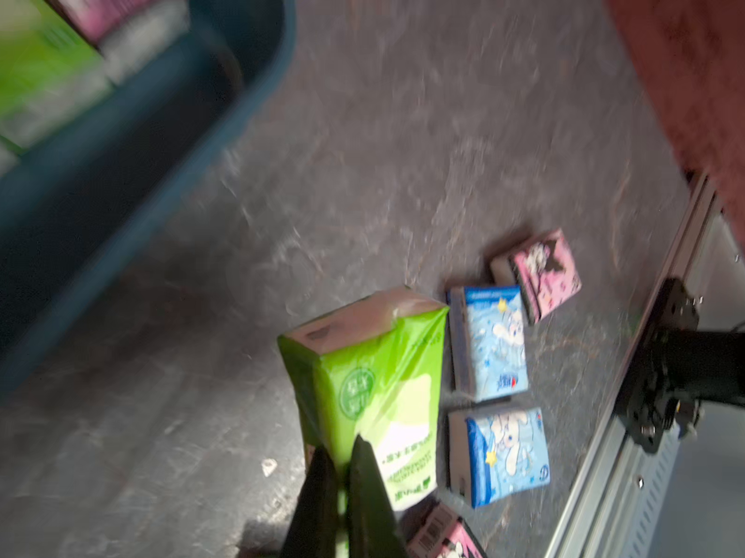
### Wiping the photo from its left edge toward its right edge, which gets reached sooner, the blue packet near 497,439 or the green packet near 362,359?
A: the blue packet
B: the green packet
B

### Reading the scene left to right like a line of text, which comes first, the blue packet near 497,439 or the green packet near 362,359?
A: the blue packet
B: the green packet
B

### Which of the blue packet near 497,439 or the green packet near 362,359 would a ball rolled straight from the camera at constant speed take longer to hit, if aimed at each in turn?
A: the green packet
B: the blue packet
B

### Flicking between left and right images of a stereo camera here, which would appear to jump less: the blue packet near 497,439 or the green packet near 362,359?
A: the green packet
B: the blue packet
B

